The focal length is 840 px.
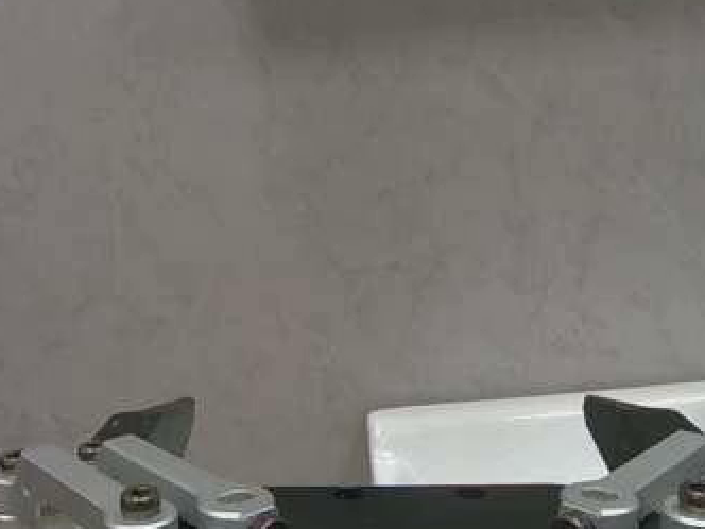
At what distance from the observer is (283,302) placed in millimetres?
547

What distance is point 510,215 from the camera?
53.7cm

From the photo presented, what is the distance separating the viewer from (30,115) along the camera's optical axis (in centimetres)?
50.2

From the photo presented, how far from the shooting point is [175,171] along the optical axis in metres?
0.517

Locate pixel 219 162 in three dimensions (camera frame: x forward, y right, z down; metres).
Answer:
(0.517, -0.082, -0.064)

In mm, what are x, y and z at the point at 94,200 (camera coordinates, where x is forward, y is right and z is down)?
(520, -161, -40)

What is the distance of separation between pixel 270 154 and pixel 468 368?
0.640ft

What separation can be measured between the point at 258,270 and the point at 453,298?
0.422 feet

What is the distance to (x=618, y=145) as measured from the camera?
1.728ft

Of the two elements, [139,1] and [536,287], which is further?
[536,287]

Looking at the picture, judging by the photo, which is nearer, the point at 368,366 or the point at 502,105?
the point at 502,105

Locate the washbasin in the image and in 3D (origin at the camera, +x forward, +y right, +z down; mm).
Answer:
(517, 442), at (552, 107, 116)

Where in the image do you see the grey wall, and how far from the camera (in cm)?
(304, 128), 51.3 cm

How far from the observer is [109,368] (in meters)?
0.554

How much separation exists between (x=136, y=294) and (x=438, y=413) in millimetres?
212

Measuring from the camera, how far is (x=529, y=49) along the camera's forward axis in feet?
1.658

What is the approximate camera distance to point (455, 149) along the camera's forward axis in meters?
0.522

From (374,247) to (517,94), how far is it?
5.14 inches

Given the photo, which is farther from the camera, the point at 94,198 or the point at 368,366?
the point at 368,366
